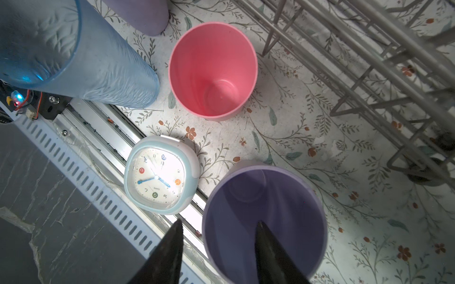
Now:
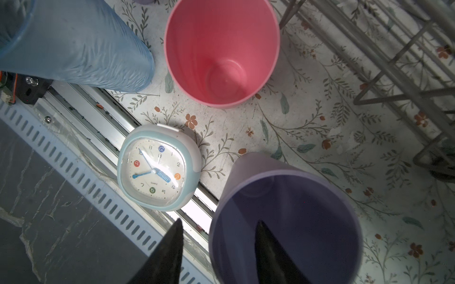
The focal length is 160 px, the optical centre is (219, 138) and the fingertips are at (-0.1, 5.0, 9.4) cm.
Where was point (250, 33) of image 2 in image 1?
[237, 60]
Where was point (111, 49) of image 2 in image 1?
[126, 74]
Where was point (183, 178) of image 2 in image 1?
[183, 183]
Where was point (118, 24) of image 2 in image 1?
[132, 54]
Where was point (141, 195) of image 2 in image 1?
[144, 200]
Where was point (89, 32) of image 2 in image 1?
[110, 62]
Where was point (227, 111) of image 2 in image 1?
[222, 123]
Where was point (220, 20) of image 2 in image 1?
[213, 50]
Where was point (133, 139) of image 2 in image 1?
[139, 148]
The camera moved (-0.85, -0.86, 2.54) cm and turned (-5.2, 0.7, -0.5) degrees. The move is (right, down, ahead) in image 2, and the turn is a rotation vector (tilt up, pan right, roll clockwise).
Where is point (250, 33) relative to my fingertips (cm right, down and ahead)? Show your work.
In image 1: (237, 60)
Lens distortion: small, but non-square pixels can throw off triangulation
Estimated depth ~ 14.0 cm
Right of the camera ~ 2.8 cm
Down from the camera ~ -8.6 cm
Offset = (right, down, depth) - fingertips = (2.8, -8.6, 14.0) - (-0.1, 5.0, 9.4) = (2.9, -13.6, 4.6) cm
Between the fingers? no
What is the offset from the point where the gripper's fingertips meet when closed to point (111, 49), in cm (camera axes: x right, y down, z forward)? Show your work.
In image 1: (126, 74)
Lens distortion: small
Without the rotation = (126, 74) rotated by (5.2, -0.7, 0.5) degrees = (120, 55)
Shift in x = 120 - 111 = 9 px, too small to triangulate
Estimated depth ~ 13.5 cm
Right of the camera ~ -9.1 cm
Down from the camera ~ -7.1 cm
Offset = (right, down, depth) - fingertips = (-9.1, -7.1, 13.5) - (-0.1, 5.0, 9.4) = (-9.0, -12.1, 4.1) cm
Between the fingers? no
